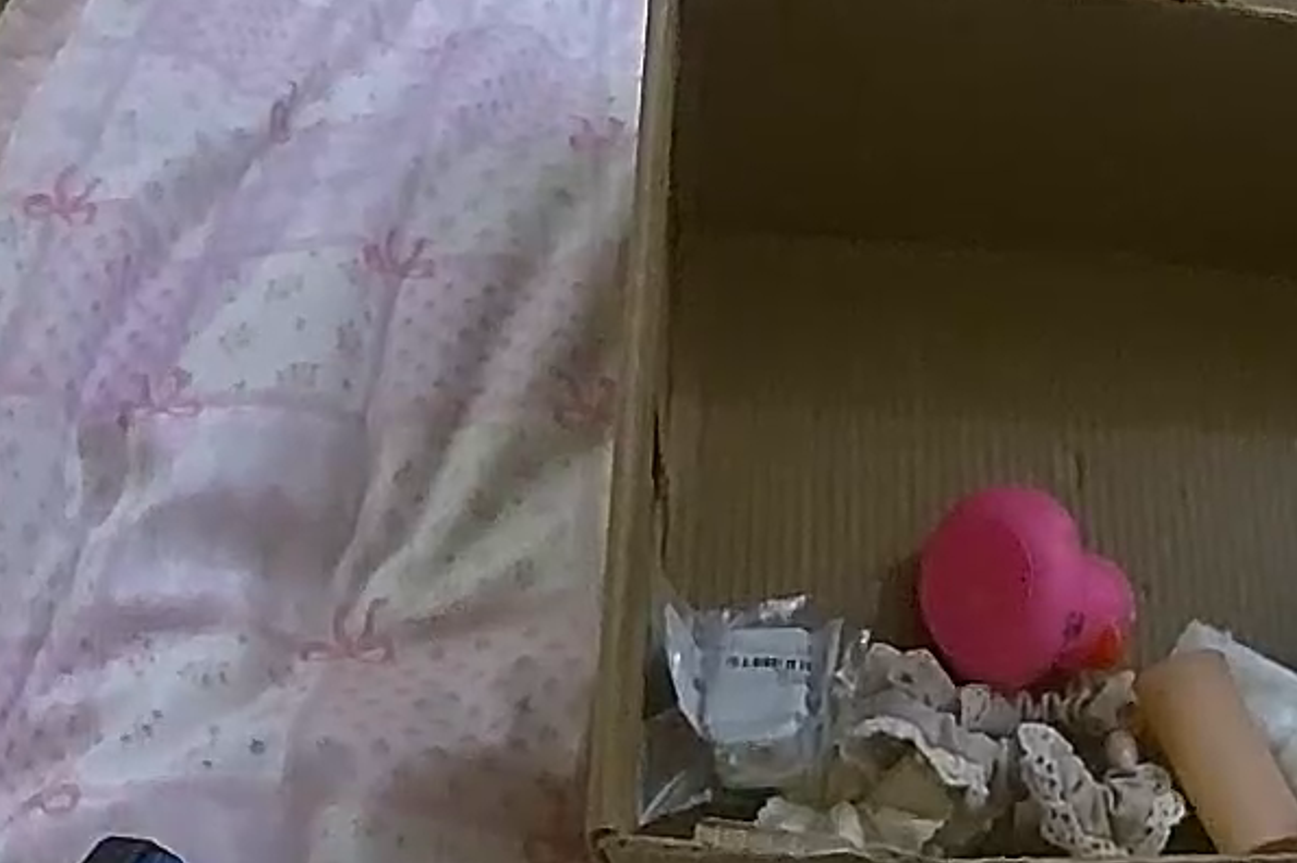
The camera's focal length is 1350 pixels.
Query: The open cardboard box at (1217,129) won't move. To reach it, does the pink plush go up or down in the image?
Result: up
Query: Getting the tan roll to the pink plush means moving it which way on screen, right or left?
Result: left
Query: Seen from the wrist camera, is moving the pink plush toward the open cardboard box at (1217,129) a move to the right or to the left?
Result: right
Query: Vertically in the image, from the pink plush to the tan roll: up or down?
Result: down
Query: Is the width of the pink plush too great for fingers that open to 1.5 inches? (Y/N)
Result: Y
